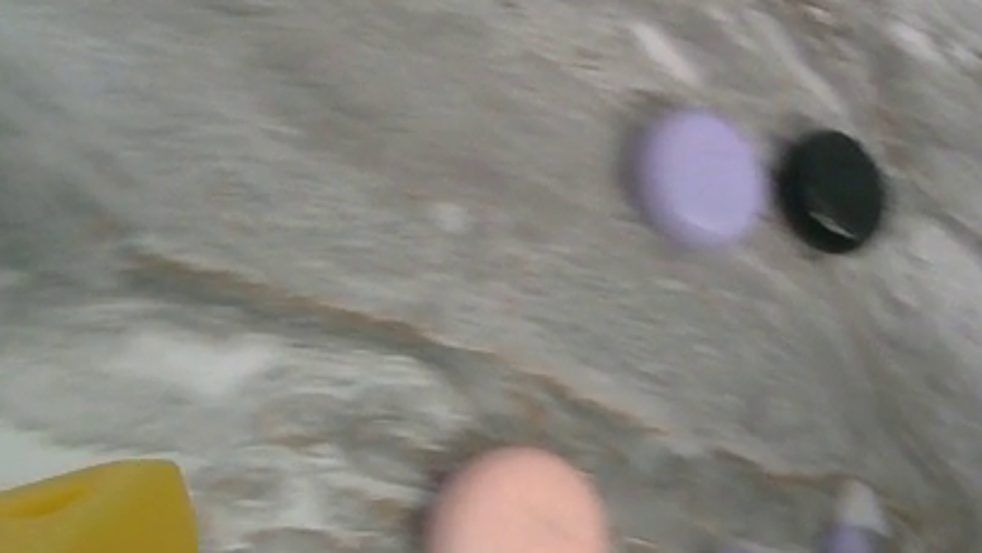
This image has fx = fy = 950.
Starting at the black disc at (831, 189) and applying the offset to the pink disc at (517, 544) twice, on which side of the pink disc at (517, 544) do you land, right or left?
Answer: left
If a horizontal line sweeps down the photo from its top edge, which would it touch first, the pink disc at (517, 544) or the black disc at (831, 189)?
Answer: the black disc
If the photo were read like a map with north at the top, which of the pink disc at (517, 544) or the lilac disc at (696, 177) would be further north?
Answer: the lilac disc
To look directly at the lilac disc at (696, 177), should a person sharing the camera's viewpoint turn right or left?
Answer: right
